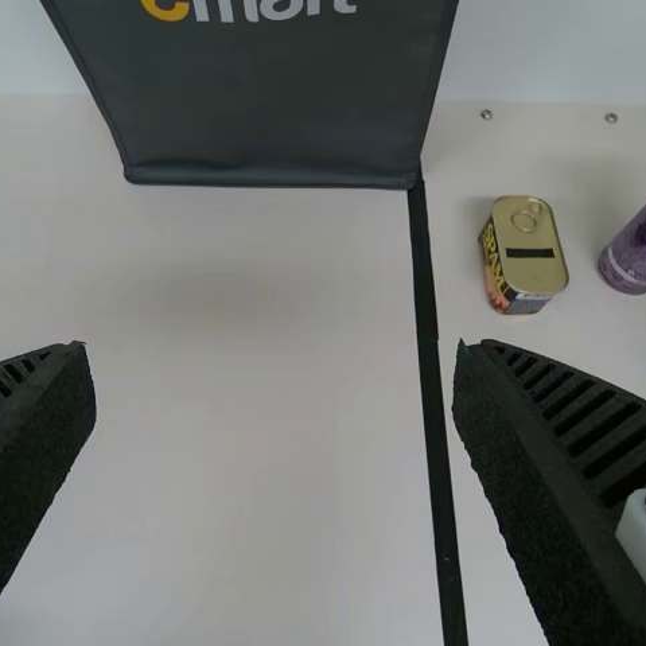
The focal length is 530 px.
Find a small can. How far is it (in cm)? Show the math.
Pixel: (521, 249)
Opposite edges: (515, 196), (531, 312)
Apparent size = √((531 - 515)² + (312 - 196)²) = 117 px
Physical size ≈ 10.9 cm
Depth = focal length · physical size / apparent size = 530 · 10.9 / 117 = 49.4 cm
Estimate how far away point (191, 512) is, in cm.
40.6
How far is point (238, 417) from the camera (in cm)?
43.7
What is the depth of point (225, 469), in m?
0.420
